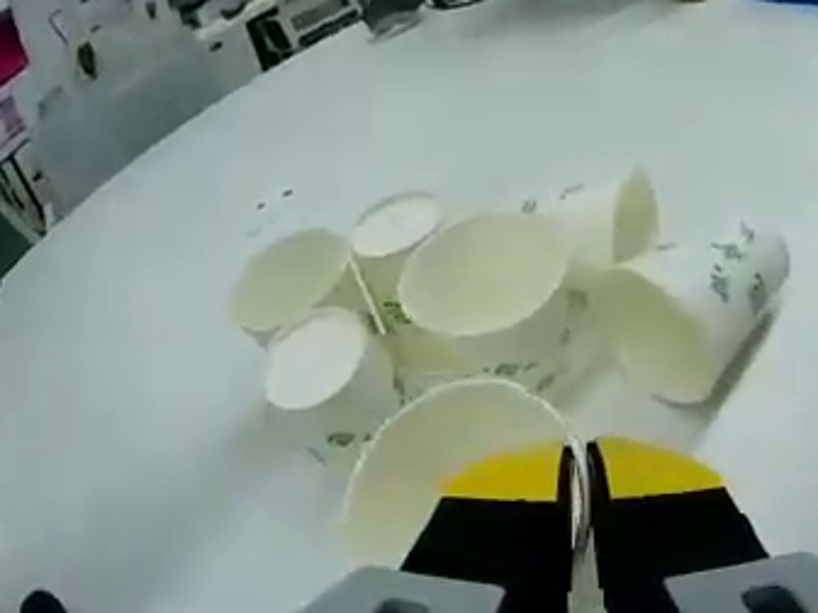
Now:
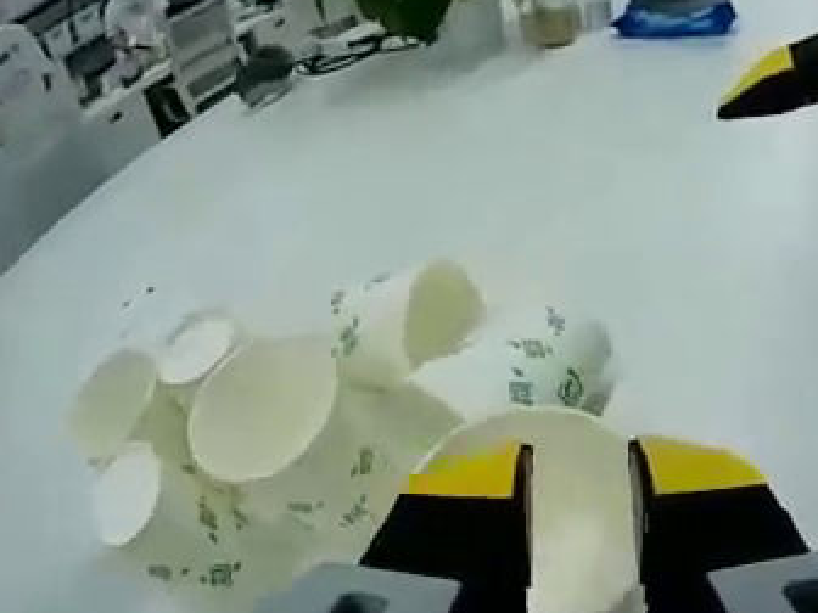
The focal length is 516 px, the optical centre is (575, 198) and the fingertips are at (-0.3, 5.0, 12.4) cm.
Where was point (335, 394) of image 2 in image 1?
[565, 266]
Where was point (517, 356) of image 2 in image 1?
[717, 256]
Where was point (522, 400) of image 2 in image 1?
[720, 292]
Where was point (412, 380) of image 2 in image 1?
[623, 268]
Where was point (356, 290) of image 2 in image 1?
[549, 198]
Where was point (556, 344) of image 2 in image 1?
[748, 250]
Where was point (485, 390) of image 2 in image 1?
[690, 282]
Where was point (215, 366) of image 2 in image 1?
[423, 239]
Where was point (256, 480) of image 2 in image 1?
[480, 335]
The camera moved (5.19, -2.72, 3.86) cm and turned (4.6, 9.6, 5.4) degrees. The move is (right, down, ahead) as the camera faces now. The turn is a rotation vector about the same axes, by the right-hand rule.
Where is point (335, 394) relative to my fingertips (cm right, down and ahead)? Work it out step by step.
Match in image 1: (565, 266)
Lens distortion: too large to triangulate
Estimated depth ≈ 16.2 cm
Right of the camera ≈ -8.7 cm
Down from the camera ≈ 7.1 cm
Offset = (right, down, depth) − fingertips = (-8.7, 7.1, 16.2) − (-0.3, 5.0, 12.4) = (-8.4, 2.1, 3.8) cm
Between the fingers? no
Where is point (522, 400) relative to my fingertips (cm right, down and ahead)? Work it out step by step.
Match in image 1: (720, 292)
Lens distortion: too large to triangulate
Estimated depth ≈ 18.1 cm
Right of the camera ≈ -2.0 cm
Down from the camera ≈ 7.5 cm
Offset = (right, down, depth) − fingertips = (-2.0, 7.5, 18.1) − (-0.3, 5.0, 12.4) = (-1.7, 2.5, 5.7) cm
Between the fingers? no
